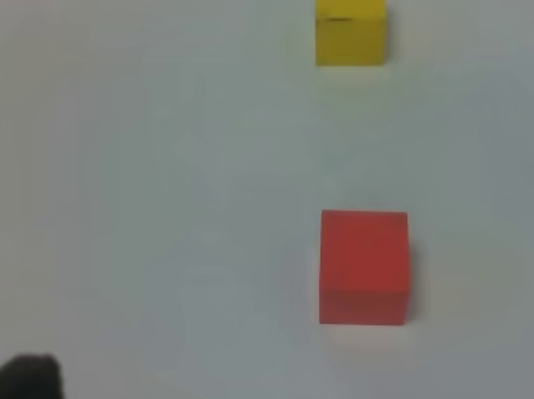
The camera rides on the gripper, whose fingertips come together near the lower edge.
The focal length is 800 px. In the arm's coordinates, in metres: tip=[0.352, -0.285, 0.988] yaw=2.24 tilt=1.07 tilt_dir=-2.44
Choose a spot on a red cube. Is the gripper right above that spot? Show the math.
Red cube: pixel (363, 267)
Spot straight below the gripper: below the image
Offset right in the image ~ 0.017 m
Offset up in the image ~ 0.141 m
Image right, in the arm's axes = (cos(yaw), sin(yaw)) = (cos(2.24), sin(2.24)) = (-0.620, 0.784)
Image up, in the arm's axes = (-sin(yaw), cos(yaw)) = (-0.784, -0.620)
Move = offset right * image right + offset up * image up = 0.017 * (-0.620, 0.784) + 0.141 * (-0.784, -0.620) = (-0.121, -0.074) m
Target = tip + move = (0.352, -0.285) + (-0.121, -0.074) = (0.231, -0.359) m
Length of the move = sqrt((-0.121)**2 + (-0.074)**2) = 0.142 m
Lined up (within 0.02 m)? 0.142 >= 0.02, so no
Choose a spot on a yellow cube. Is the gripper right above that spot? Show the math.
Yellow cube: pixel (350, 16)
Spot straight below the gripper: below the image
Offset right in the image ~ 0.018 m
Offset up in the image ~ 0.300 m
Image right, in the arm's axes = (cos(yaw), sin(yaw)) = (cos(2.24), sin(2.24)) = (-0.620, 0.784)
Image up, in the arm's axes = (-sin(yaw), cos(yaw)) = (-0.784, -0.620)
Move = offset right * image right + offset up * image up = 0.018 * (-0.620, 0.784) + 0.300 * (-0.784, -0.620) = (-0.246, -0.172) m
Target = tip + move = (0.352, -0.285) + (-0.246, -0.172) = (0.106, -0.457) m
Length of the move = sqrt((-0.246)**2 + (-0.172)**2) = 0.300 m
Lined up (within 0.02 m)? 0.300 >= 0.02, so no
